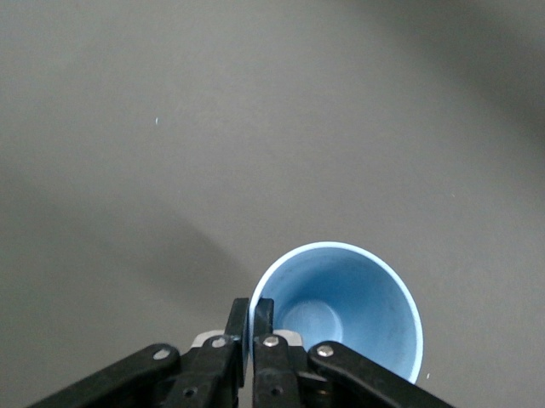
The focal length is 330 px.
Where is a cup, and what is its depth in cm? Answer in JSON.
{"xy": [358, 307], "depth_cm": 19.5}
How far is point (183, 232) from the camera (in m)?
0.385
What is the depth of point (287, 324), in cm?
22.0
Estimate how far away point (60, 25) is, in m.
0.417
